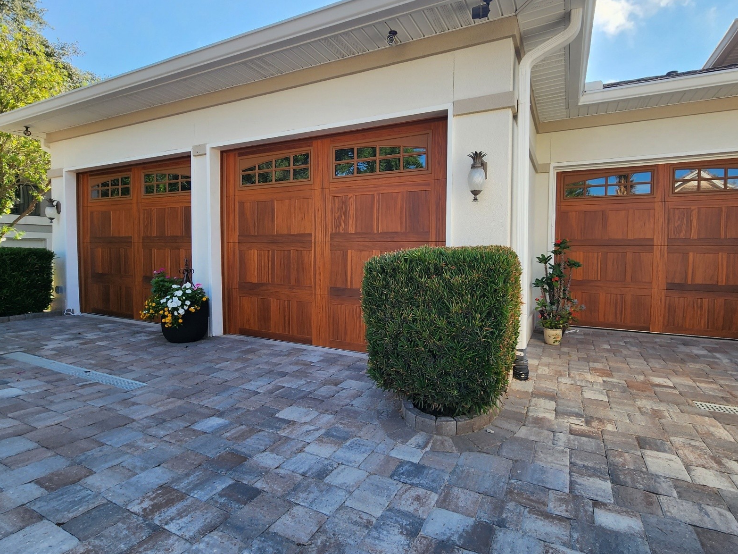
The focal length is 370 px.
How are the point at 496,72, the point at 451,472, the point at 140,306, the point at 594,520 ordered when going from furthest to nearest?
the point at 140,306
the point at 496,72
the point at 451,472
the point at 594,520

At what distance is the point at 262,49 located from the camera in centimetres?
385

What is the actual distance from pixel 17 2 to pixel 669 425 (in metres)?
15.7

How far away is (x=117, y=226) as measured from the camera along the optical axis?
6.50m

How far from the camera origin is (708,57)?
6.69 m

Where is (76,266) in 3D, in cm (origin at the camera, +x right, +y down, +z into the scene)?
(-529, -20, 704)

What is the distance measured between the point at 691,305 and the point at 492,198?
375cm

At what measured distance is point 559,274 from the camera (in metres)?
4.85

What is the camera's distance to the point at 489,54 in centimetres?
329

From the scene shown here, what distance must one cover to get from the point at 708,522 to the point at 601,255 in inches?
172

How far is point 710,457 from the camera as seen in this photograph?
2079 millimetres

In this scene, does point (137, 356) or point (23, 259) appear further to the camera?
point (23, 259)

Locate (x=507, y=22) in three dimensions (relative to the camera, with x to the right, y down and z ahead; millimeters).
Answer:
(1242, -2274, 3179)

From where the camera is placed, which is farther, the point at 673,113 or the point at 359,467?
the point at 673,113

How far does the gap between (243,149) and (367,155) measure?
1.95 m

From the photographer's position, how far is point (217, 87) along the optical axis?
4.87 meters

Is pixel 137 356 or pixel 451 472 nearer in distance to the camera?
pixel 451 472

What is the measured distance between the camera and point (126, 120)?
233 inches

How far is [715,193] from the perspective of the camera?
4.58 meters

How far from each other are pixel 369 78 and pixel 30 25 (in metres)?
11.7

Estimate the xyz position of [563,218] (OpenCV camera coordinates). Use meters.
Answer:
(2.99, -0.90, 5.45)

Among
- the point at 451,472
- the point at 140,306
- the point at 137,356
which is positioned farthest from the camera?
the point at 140,306

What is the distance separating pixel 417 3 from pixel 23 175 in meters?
9.60
